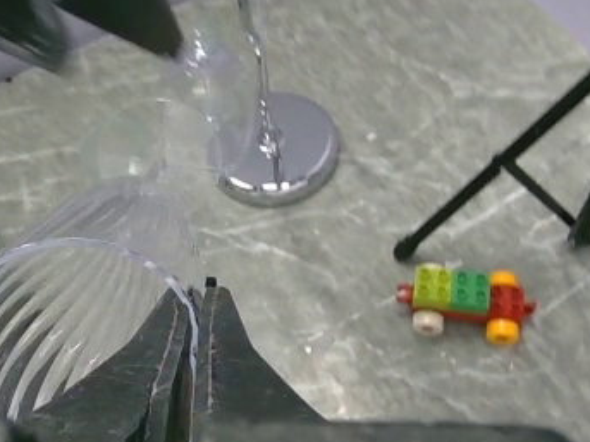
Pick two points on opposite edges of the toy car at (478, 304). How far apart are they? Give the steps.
True size ≈ 11.9 cm
Edge pixels: (396, 295), (532, 311)
Size in the image = √((532 - 396)² + (311 - 295)²) = 137 px
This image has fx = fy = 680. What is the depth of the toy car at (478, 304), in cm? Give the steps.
Distance from the camera = focal length · true size / size in the image = 680 · 11.9 / 137 = 59.1 cm
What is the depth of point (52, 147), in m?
0.82
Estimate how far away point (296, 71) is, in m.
0.82
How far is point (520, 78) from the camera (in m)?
0.76
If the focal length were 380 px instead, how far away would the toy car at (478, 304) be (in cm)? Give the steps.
Distance from the camera = focal length · true size / size in the image = 380 · 11.9 / 137 = 33.0 cm
